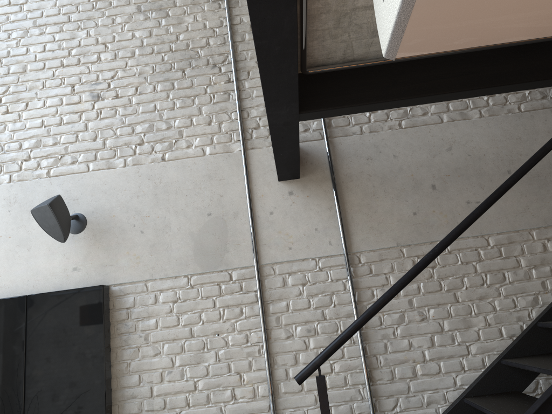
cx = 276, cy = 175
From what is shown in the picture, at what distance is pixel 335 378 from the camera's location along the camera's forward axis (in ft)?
9.27

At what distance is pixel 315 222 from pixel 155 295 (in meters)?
1.12

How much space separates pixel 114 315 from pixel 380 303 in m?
1.78

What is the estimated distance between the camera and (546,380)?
2.76m

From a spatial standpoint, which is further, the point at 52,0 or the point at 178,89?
the point at 52,0

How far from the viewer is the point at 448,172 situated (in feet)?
10.3

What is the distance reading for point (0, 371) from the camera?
9.34 ft

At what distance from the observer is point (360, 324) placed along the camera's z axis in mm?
2024

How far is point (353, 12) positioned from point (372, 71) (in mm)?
434

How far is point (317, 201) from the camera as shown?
313 cm

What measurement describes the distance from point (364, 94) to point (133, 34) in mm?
2138

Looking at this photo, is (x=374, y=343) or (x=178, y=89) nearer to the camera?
(x=374, y=343)

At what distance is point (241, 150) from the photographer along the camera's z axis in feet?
10.6

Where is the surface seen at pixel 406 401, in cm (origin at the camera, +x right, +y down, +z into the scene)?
(76, 131, 277)

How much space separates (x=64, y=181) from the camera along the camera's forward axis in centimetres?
327

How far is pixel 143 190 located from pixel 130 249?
0.40 metres

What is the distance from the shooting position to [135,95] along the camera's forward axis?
3.43m

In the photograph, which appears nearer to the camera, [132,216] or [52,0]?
[132,216]

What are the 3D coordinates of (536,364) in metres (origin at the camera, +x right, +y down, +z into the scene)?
(1.24, 0.90, 2.27)

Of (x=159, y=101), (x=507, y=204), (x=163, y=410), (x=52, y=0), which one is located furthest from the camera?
(x=52, y=0)

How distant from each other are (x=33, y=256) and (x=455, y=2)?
10.8 ft

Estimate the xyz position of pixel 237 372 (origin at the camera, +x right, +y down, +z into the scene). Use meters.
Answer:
(-0.23, 1.18, 2.86)

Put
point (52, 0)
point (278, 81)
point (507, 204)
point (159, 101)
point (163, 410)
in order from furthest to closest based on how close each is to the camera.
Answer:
point (52, 0) > point (159, 101) > point (507, 204) > point (163, 410) > point (278, 81)
